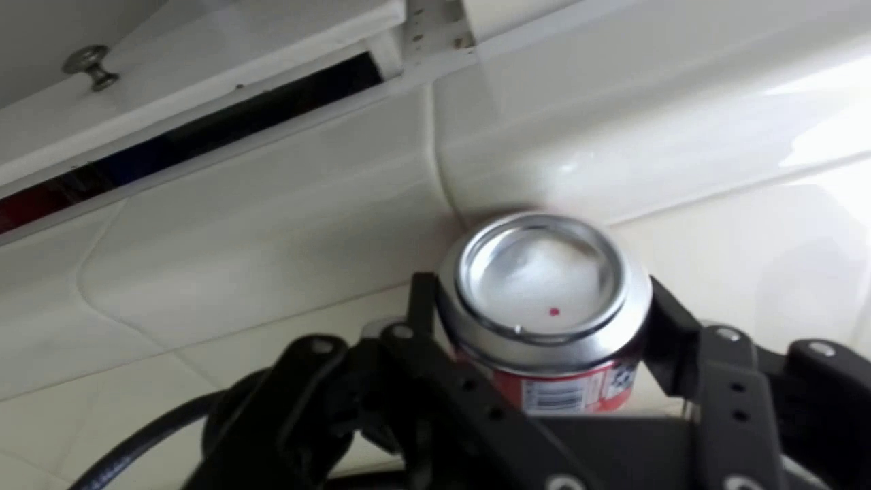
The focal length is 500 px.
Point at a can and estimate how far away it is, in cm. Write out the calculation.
Location: (546, 293)
Endpoints: (437, 294), (643, 333)
Size in the image = √((643 − 437)² + (333 − 294)²) = 210 px
Physical size ≈ 5.9 cm
Depth = focal length × physical size / size in the image = 500 × 5.9 / 210 = 14.0 cm
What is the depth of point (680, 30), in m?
0.169
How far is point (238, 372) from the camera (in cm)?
24.6
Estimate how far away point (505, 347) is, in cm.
13.7
